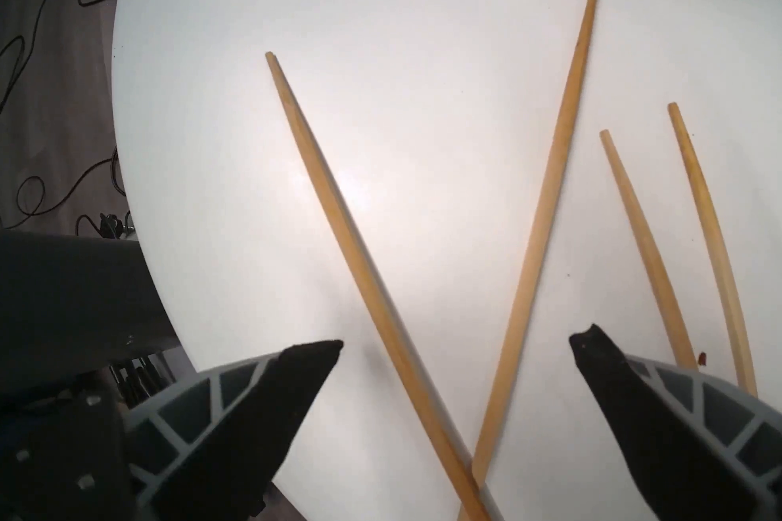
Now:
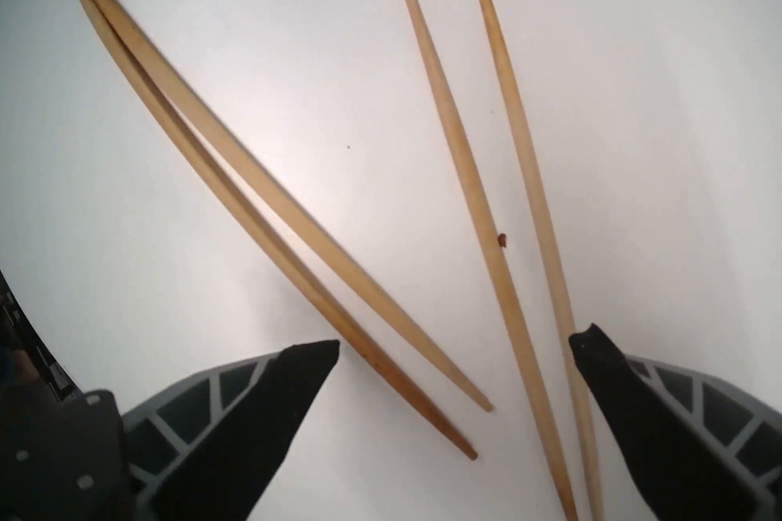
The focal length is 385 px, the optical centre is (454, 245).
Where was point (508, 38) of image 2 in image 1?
[698, 174]
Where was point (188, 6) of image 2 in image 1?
[412, 145]
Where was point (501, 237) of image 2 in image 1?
[696, 356]
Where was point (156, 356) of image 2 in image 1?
[366, 464]
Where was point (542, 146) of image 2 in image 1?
[730, 270]
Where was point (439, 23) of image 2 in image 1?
[638, 164]
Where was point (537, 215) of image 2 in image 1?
[727, 335]
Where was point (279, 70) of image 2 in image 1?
[499, 208]
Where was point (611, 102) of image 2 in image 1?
out of view
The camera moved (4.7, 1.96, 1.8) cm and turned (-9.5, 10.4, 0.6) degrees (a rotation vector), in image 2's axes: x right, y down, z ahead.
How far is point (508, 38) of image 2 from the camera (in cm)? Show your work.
In image 1: (698, 174)
Lens distortion: too large to triangulate
Depth by eye ≈ 12.8 cm
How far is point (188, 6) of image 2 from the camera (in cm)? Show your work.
In image 1: (412, 145)
Lens distortion: too large to triangulate
Depth by eye ≈ 11.0 cm
